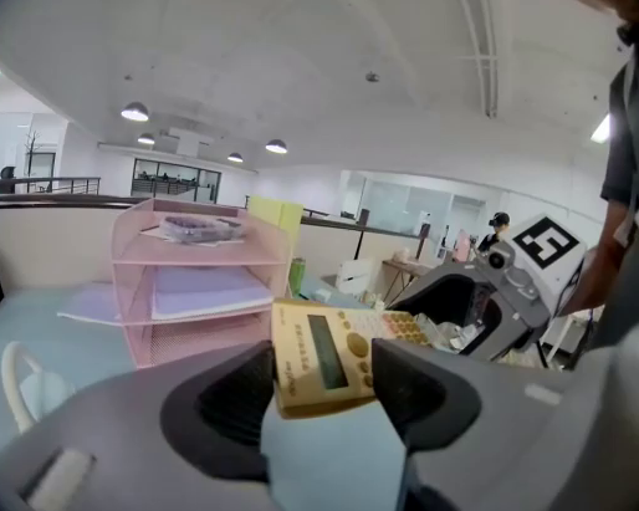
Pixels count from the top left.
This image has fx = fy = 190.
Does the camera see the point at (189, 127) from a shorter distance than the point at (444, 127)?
No
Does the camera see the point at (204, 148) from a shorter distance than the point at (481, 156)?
No
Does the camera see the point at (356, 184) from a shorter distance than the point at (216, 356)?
No
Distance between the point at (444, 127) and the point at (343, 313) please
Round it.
About 4.1 metres
